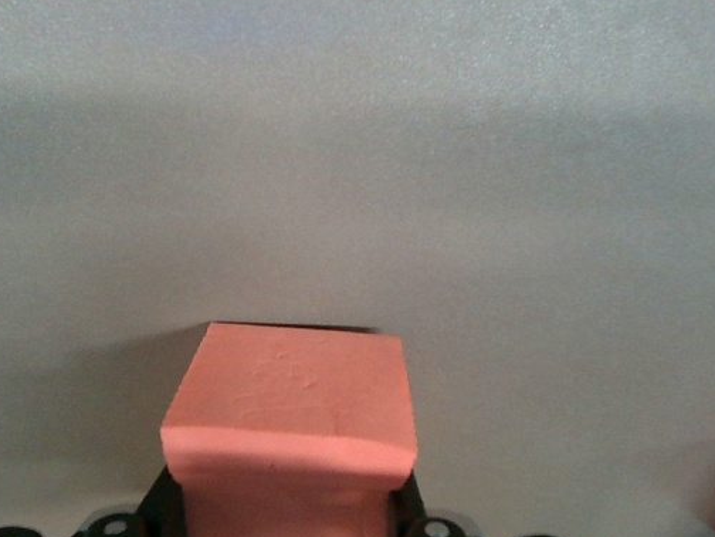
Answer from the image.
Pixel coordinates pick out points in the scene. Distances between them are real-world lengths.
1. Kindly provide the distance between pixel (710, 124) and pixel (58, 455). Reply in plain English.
Around 24.7 cm, point to point.
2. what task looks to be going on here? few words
Picking or placing a block
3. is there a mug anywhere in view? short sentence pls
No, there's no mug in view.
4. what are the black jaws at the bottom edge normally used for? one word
Gripping
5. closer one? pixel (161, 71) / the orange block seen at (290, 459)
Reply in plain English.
That's the orange block seen at (290, 459).
